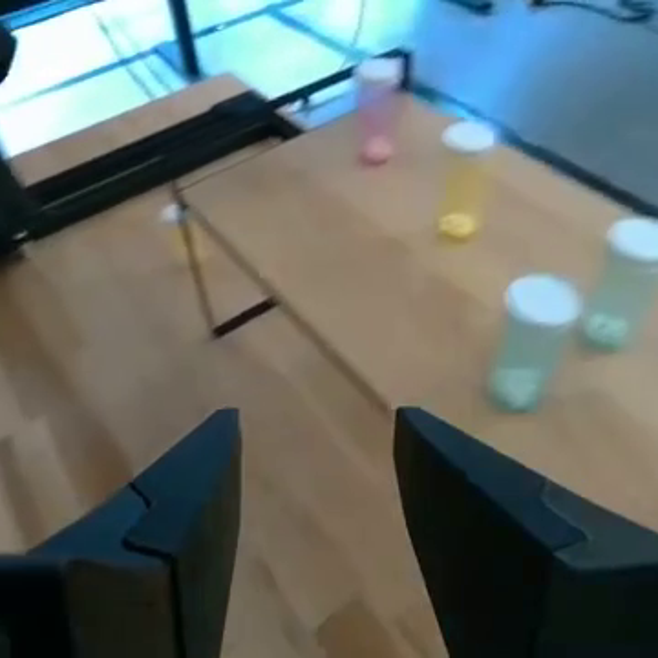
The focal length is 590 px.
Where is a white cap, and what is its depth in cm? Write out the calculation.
Location: (541, 298)
Opposite edges: (505, 300), (580, 300)
Size in pixels = 580 - 505 = 75 px
Physical size: about 2.7 cm
Depth = focal length * physical size / size in pixels = 590 * 2.7 / 75 = 21.2 cm
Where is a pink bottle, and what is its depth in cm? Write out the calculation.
Location: (379, 72)
Opposite edges: (378, 59), (378, 163)
Size in pixels = 163 - 59 = 104 px
Physical size: about 6.5 cm
Depth = focal length * physical size / size in pixels = 590 * 6.5 / 104 = 36.9 cm
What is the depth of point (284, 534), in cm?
38.6
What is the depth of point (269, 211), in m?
0.374
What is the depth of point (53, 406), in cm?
47.4
